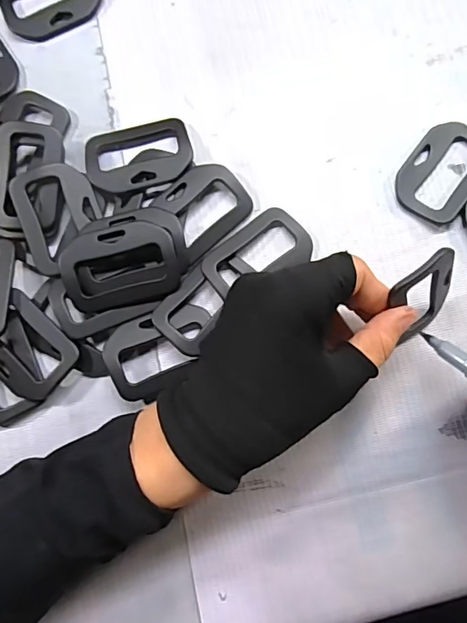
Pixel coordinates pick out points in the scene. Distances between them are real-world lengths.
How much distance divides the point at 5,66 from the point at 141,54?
0.273ft

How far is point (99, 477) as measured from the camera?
0.211m

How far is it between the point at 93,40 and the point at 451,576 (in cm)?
37.1

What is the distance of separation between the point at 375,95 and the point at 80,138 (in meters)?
0.179

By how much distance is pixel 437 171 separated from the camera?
0.909 ft

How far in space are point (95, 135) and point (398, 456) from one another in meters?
0.253

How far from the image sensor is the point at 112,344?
268 millimetres

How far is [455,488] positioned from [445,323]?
8.8 cm

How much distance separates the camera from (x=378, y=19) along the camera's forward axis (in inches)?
11.57

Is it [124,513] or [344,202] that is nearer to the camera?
[124,513]

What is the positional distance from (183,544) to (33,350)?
13.4 cm

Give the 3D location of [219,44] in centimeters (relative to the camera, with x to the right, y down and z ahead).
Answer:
(-0.8, -16.5, 30.4)

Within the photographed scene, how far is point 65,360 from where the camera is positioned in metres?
0.272

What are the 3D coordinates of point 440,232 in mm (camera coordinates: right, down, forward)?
(119, -45, 271)

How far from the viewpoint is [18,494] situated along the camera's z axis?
0.225 meters

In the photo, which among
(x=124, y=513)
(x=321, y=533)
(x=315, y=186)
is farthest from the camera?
(x=315, y=186)

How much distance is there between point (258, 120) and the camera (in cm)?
29.5

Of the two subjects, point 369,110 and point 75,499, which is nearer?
point 75,499

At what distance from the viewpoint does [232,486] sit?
0.216m

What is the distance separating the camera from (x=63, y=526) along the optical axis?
0.209 meters

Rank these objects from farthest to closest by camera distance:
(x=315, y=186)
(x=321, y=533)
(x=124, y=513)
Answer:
(x=315, y=186)
(x=321, y=533)
(x=124, y=513)

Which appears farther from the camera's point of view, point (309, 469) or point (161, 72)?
point (161, 72)

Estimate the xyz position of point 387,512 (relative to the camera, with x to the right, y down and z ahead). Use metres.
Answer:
(0.083, 0.107, 0.256)
